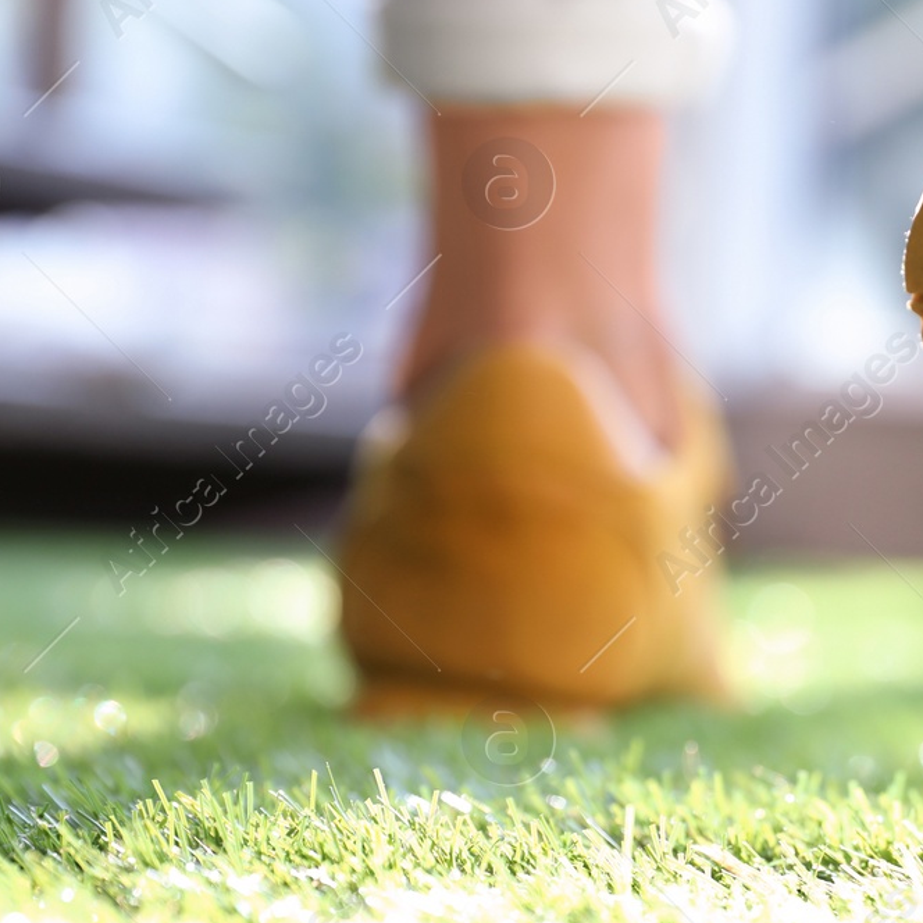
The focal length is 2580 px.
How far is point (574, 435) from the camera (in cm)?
63.4
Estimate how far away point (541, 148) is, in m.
0.65
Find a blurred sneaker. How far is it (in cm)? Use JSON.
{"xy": [527, 544], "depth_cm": 62.9}
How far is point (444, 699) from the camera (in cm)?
62.7
